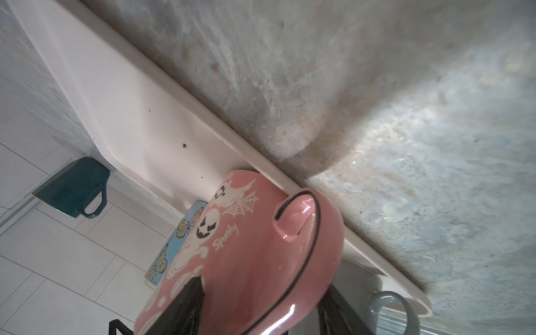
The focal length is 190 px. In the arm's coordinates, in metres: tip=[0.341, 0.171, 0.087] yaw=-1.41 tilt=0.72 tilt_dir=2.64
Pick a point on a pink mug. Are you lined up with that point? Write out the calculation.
Pink mug: at (247, 246)
Spot straight below the gripper: (305, 176)
Error right in the image ≈ -0.013 m
Error up in the image ≈ 0.006 m (measured parallel to the ground, though from here the point appears below the landing spot)
Image right, in the arm's axes = (cos(yaw), sin(yaw)) = (cos(-1.41), sin(-1.41)) = (0.160, -0.987)
Image up, in the arm's axes = (-sin(yaw), cos(yaw)) = (0.987, 0.160)
Move = error right × image right + error up × image up = -0.013 × (0.160, -0.987) + 0.006 × (0.987, 0.160) = (0.004, 0.014) m
New position = tip + move = (0.341, 0.171) + (0.004, 0.014) = (0.345, 0.185) m
Distance to move = √(0.004² + 0.014²) = 0.015 m
Lined up (within 0.02 m)? 0.015 < 0.02, so yes
